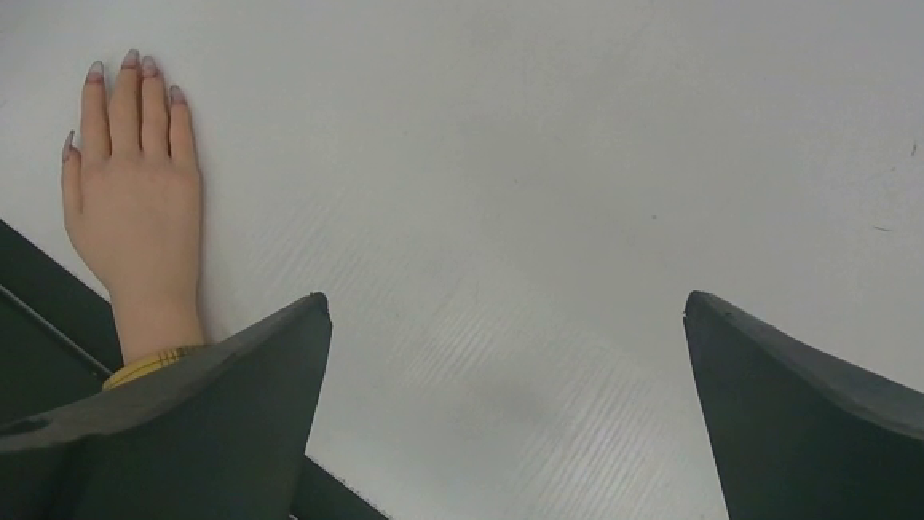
the nails at pixel (x=131, y=61) lateral offset from jaws (millimetres): left by 269
the nails at pixel (x=131, y=61) depth estimate (millimetres): 437
